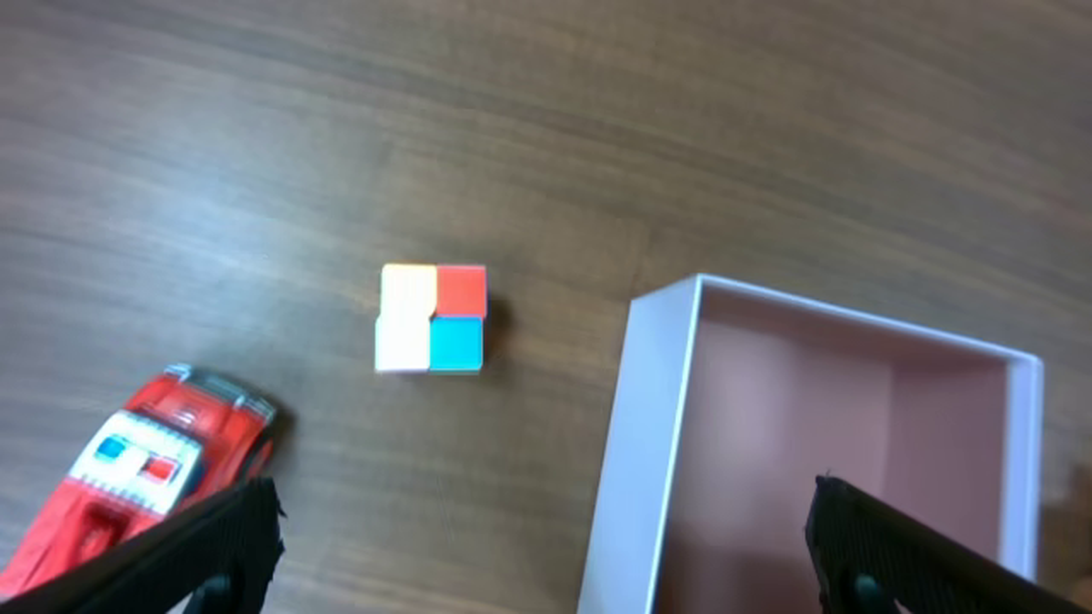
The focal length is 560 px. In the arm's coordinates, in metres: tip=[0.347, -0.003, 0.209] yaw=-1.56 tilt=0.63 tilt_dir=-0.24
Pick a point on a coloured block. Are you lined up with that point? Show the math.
Coloured block: pixel (456, 331)
Spot straight below the gripper: (474, 425)
Gap right in the picture ≈ -0.012 m
Gap up in the picture ≈ 0.047 m
Picture right, in the arm's axes = (cos(yaw), sin(yaw)) = (cos(-1.56), sin(-1.56)) = (0.011, -1.000)
Picture up, in the arm's axes = (-sin(yaw), cos(yaw)) = (1.000, 0.011)
Move = gap right × picture right + gap up × picture up = -0.012 × (0.011, -1.000) + 0.047 × (1.000, 0.011) = (0.047, 0.013) m
Goal = tip + move = (0.347, -0.003) + (0.047, 0.013) = (0.394, 0.010) m
Length of the move = √(0.047² + 0.013²) = 0.049 m
Lined up (within 0.02 m)? 0.049 ≥ 0.02, so no
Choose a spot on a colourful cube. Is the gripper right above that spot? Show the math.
Colourful cube: pixel (434, 295)
Spot straight below the gripper: (474, 425)
Gap right in the picture ≈ -0.023 m
Gap up in the picture ≈ 0.064 m
Picture right, in the arm's axes = (cos(yaw), sin(yaw)) = (cos(-1.56), sin(-1.56)) = (0.011, -1.000)
Picture up, in the arm's axes = (-sin(yaw), cos(yaw)) = (1.000, 0.011)
Move = gap right × picture right + gap up × picture up = -0.023 × (0.011, -1.000) + 0.064 × (1.000, 0.011) = (0.064, 0.024) m
Goal = tip + move = (0.347, -0.003) + (0.064, 0.024) = (0.411, 0.021) m
Length of the move = √(0.064² + 0.024²) = 0.068 m
Lined up (within 0.02 m)? 0.068 ≥ 0.02, so no
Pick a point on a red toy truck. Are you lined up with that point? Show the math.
Red toy truck: pixel (183, 444)
Spot straight below the gripper: (474, 425)
Gap right in the picture ≈ -0.129 m
Gap up in the picture ≈ -0.006 m
Picture right, in the arm's axes = (cos(yaw), sin(yaw)) = (cos(-1.56), sin(-1.56)) = (0.011, -1.000)
Picture up, in the arm's axes = (-sin(yaw), cos(yaw)) = (1.000, 0.011)
Move = gap right × picture right + gap up × picture up = -0.129 × (0.011, -1.000) + (-0.006) × (1.000, 0.011) = (-0.007, 0.129) m
Goal = tip + move = (0.347, -0.003) + (-0.007, 0.129) = (0.340, 0.126) m
Length of the move = √((-0.007)² + 0.129²) = 0.129 m
Lined up (within 0.02 m)? 0.129 ≥ 0.02, so no
